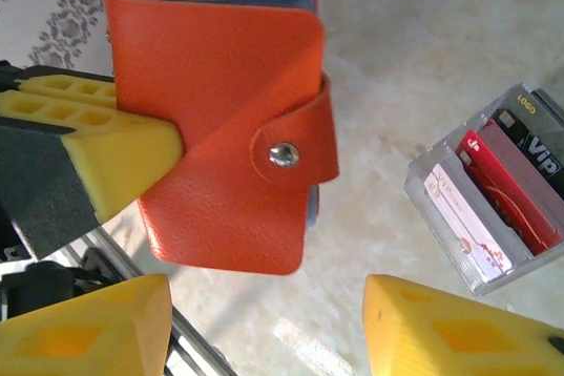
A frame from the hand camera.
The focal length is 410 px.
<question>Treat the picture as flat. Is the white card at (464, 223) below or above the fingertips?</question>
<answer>In the picture, the white card at (464, 223) is above the fingertips.</answer>
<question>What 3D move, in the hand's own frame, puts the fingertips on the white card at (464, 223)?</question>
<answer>In the end effector's own frame, reaching the white card at (464, 223) takes a move of 14.8 centimeters right, 11.6 centimeters down and 17.7 centimeters forward.</answer>
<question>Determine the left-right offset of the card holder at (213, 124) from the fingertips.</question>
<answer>The lateral move that lines the hand up with the card holder at (213, 124) is 1.8 centimeters left.</answer>
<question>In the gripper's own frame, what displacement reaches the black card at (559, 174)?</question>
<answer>Using the gripper's own axes, the move from the fingertips to the black card at (559, 174) is 19.2 centimeters right, 6.5 centimeters down and 16.1 centimeters forward.</answer>
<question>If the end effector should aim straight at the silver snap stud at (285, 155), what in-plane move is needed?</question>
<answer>Before approaching the silver snap stud at (285, 155), the arm must first move 0.7 centimeters right and 0.4 centimeters up.</answer>
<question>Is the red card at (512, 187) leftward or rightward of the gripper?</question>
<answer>Measured against the claw, the red card at (512, 187) lies right.</answer>
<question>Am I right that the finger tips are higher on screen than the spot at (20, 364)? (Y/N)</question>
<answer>Y.</answer>
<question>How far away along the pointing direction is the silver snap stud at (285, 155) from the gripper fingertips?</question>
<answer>For the fingertips to be even with the silver snap stud at (285, 155), the arm must advance 6.0 centimeters.</answer>
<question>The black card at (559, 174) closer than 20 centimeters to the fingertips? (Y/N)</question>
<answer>N</answer>
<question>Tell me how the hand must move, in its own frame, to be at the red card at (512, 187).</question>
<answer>The hand-frame displacement from the fingertips to the red card at (512, 187) is 16.6 centimeters right, 7.7 centimeters down and 16.4 centimeters forward.</answer>
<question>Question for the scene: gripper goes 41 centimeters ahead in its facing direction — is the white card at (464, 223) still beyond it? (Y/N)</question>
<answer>N</answer>
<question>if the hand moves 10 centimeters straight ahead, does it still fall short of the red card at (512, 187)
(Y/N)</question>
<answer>Y</answer>
